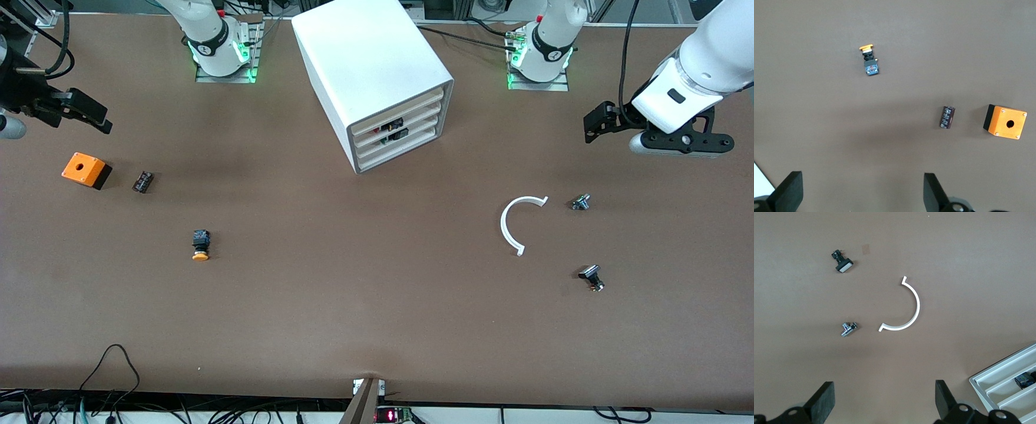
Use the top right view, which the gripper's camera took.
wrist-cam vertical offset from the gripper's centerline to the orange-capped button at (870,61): Up: 0.12 metres
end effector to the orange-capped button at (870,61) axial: 0.42 metres
